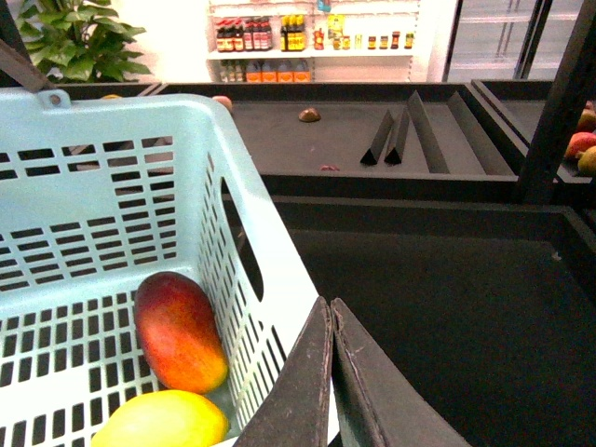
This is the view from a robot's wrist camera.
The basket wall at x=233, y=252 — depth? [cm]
The depth is 27.8 cm.

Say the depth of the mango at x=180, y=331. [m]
About 0.306 m.

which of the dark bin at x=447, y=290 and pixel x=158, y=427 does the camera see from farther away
It would be the dark bin at x=447, y=290.

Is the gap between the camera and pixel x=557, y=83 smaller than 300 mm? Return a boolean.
false

